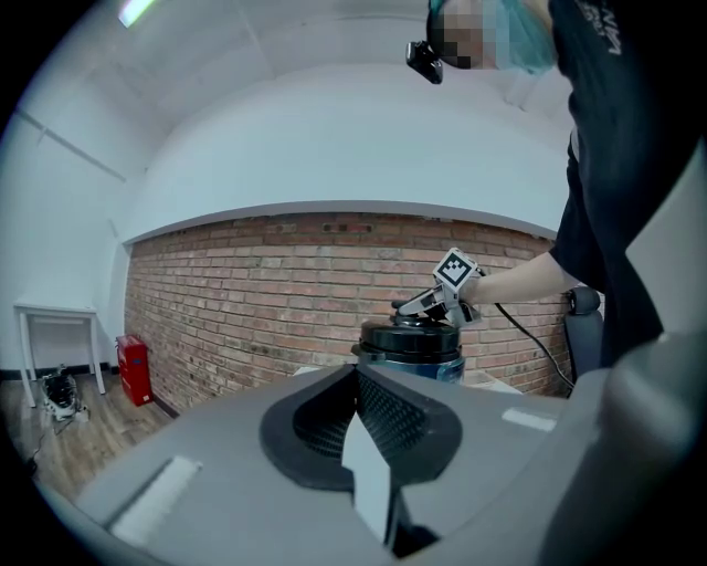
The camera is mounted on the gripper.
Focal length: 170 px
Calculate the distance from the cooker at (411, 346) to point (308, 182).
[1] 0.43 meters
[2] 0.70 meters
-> [2]
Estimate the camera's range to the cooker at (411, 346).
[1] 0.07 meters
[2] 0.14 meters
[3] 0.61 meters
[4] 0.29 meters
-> [4]
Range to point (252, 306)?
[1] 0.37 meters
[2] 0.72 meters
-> [2]
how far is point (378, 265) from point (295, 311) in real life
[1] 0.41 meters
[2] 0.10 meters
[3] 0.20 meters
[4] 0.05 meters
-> [1]
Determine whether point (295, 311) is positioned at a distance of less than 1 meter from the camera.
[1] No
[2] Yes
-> [2]
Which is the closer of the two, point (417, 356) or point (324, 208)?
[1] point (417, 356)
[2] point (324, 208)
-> [1]
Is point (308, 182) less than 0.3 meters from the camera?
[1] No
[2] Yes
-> [1]
